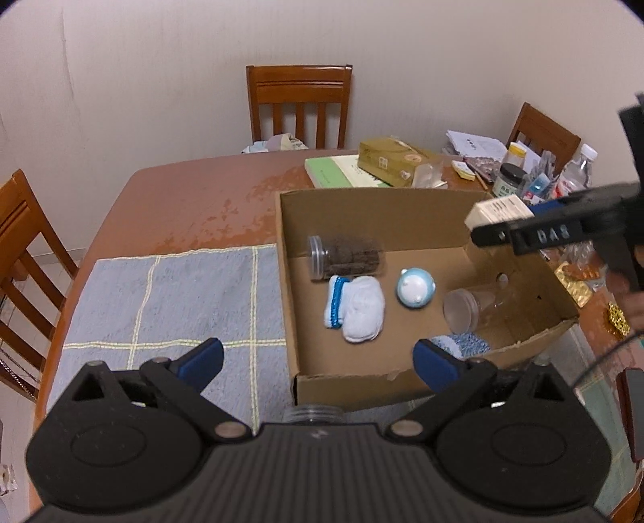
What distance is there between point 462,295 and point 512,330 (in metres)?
0.107

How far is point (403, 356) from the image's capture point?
1.008 ft

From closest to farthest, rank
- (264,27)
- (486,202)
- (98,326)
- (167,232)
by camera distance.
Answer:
(486,202), (98,326), (167,232), (264,27)

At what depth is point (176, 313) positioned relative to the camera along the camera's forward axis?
0.328 m

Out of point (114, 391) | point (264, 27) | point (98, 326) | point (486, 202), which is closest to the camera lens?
point (114, 391)

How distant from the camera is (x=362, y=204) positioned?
35.0 centimetres

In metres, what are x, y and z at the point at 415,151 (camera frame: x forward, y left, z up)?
(0.472, -0.167, 0.207)

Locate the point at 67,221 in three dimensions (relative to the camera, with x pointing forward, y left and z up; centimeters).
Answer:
(117.5, 135.1, 26.5)

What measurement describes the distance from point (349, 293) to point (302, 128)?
0.945 metres

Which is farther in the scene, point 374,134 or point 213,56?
point 374,134

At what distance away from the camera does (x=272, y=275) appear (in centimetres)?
37.7

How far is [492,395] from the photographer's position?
8.4 cm

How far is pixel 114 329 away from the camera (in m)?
0.303

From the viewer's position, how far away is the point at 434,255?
0.417 m

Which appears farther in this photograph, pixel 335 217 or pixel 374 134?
pixel 374 134

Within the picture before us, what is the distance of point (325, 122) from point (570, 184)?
0.910m

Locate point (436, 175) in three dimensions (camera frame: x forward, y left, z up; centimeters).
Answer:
(48.9, -21.0, 17.0)

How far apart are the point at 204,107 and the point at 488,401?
4.042 feet

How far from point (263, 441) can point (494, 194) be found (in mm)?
678

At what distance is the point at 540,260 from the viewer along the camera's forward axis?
0.276m

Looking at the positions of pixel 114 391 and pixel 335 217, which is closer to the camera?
pixel 114 391

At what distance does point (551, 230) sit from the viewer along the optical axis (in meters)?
0.138

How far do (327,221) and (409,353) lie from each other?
0.181 meters
